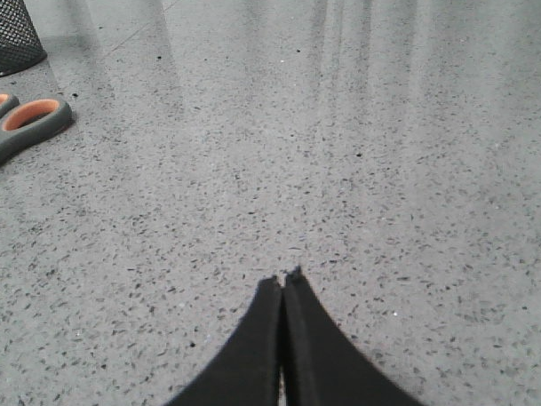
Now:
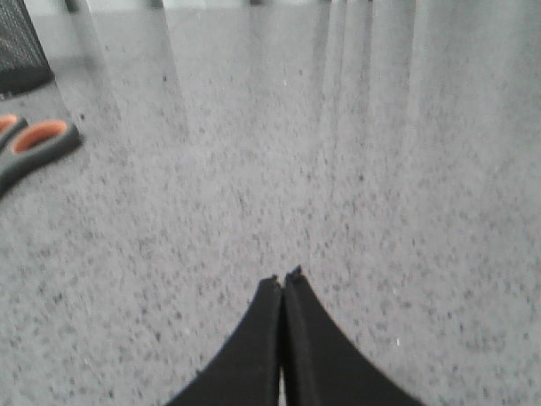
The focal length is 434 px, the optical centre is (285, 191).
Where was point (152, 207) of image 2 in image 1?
[146, 184]
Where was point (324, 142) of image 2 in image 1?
[322, 120]
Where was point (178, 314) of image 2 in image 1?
[172, 288]
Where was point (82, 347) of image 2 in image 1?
[74, 321]
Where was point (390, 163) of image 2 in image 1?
[388, 140]
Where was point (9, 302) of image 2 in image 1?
[0, 278]
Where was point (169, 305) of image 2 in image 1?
[163, 279]
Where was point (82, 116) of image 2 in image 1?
[75, 95]
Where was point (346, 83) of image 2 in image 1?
[344, 62]
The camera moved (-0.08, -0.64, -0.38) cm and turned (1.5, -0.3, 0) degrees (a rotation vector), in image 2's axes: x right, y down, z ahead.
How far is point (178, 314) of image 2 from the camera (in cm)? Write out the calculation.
In image 1: (172, 288)
Lens distortion: small
Corrected for the turn = (172, 288) rotated by (-1.5, 0.3, 0) degrees = (174, 300)
Shift in y = 300 - 314 = -14 px
Pixels from centre = 300 - 191 = 109 px
Depth = (focal length · move down - pixels from centre · move ahead) / shift = (434 · (-0.64) - 109 · (-0.38)) / (-14) = (-277.76 - (-41.42)) / (-14) = -236.34 / (-14) = 16.9 cm
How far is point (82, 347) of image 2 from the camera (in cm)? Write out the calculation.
In image 1: (74, 321)
Lens distortion: small
Corrected for the turn = (74, 321) rotated by (-1.5, 0.3, 0) degrees = (75, 333)
Shift in y = 333 - 347 = -14 px
Pixels from centre = 333 - 191 = 142 px
Depth = (focal length · move down - pixels from centre · move ahead) / shift = (434 · (-0.64) - 142 · (-0.38)) / (-14) = (-277.76 - (-53.96)) / (-14) = -223.8 / (-14) = 16.0 cm
